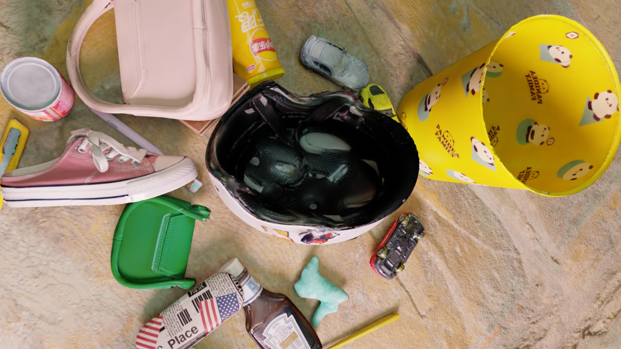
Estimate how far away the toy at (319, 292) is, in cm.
70.5
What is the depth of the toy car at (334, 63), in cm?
71.8
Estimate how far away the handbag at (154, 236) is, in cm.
61.3
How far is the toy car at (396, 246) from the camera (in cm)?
74.0
